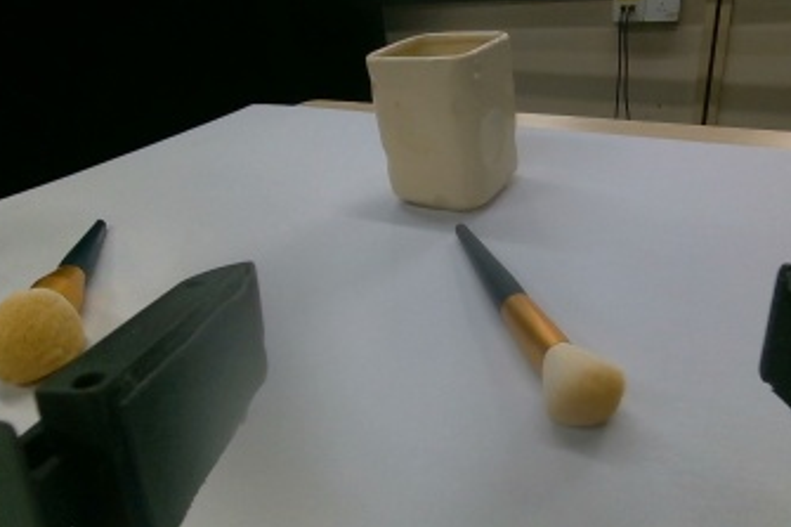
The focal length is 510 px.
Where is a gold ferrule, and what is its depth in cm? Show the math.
Location: (537, 334)
Edges: (517, 341), (547, 314)
Apparent size = √((547 - 517)² + (341 - 314)²) = 40 px
Real size ≈ 1.8 cm
Distance = focal length · real size / apparent size = 510 · 1.8 / 40 = 22.9 cm
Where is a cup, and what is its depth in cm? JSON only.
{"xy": [442, 74], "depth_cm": 31.2}
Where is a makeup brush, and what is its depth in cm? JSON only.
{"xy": [582, 379], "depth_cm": 19.0}
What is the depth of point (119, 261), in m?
0.364
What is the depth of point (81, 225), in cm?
42.4
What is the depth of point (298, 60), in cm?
123.9
